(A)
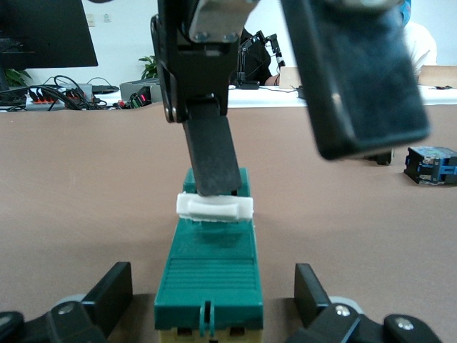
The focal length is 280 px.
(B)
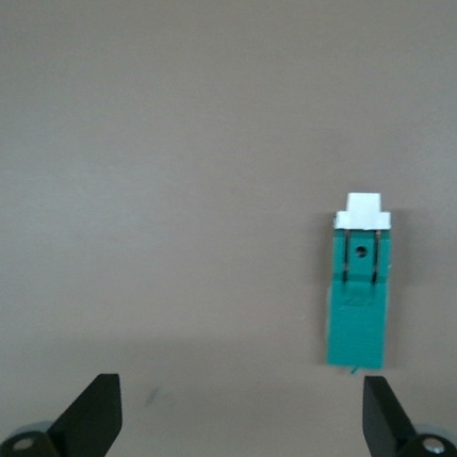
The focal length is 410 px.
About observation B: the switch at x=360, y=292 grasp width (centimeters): 4
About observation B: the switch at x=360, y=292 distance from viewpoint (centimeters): 32
